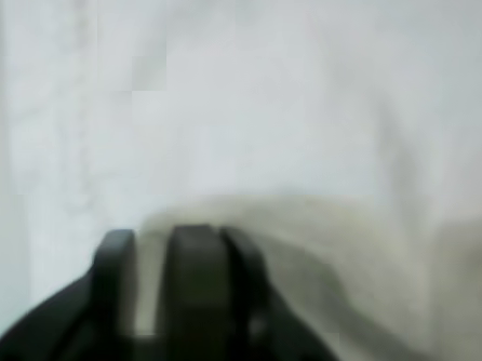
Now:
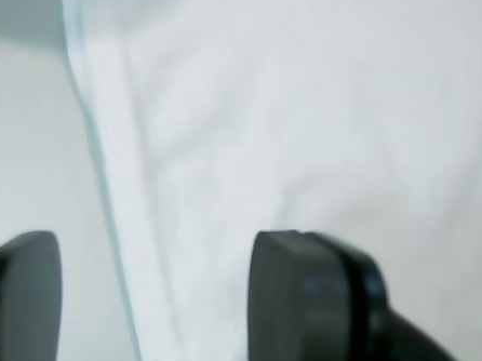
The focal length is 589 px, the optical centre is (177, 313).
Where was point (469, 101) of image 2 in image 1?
out of view
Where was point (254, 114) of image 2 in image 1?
out of view
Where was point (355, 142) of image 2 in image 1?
out of view
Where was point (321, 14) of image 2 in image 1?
out of view
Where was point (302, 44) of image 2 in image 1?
out of view
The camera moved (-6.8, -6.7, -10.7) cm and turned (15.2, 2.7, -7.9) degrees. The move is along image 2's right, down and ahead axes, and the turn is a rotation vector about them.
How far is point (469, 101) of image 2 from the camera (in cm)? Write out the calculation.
In image 1: out of view, so can't triangulate
Depth ≈ 23.4 cm
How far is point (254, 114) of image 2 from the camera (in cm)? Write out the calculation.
In image 1: out of view, so can't triangulate
Depth ≈ 23.9 cm
